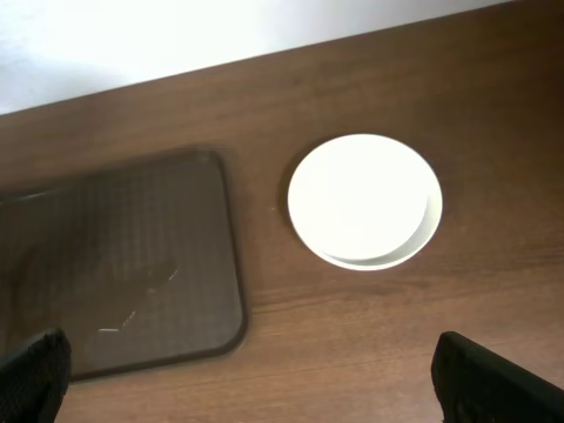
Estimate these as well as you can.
Camera distance of the plain white wall at column 53, row 47 (cm)?

54.0 cm

Which sits further from the lens, the spot at column 44, row 396 or the plates at column 364, row 201?

the plates at column 364, row 201

Out of the spot at column 323, row 248 and the spot at column 40, row 385, which one is the farther away?

the spot at column 323, row 248

